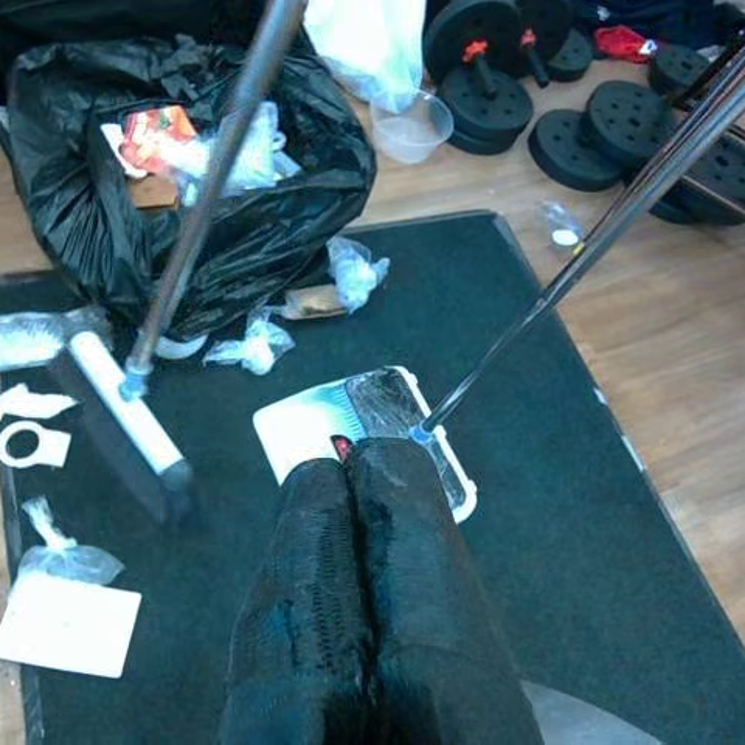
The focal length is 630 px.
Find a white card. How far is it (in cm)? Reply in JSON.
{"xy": [62, 624], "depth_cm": 72.1}
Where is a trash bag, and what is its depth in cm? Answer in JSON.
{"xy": [69, 89], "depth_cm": 86.0}
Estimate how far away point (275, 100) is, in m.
0.927
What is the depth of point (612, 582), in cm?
90.3
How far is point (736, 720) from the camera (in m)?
0.855
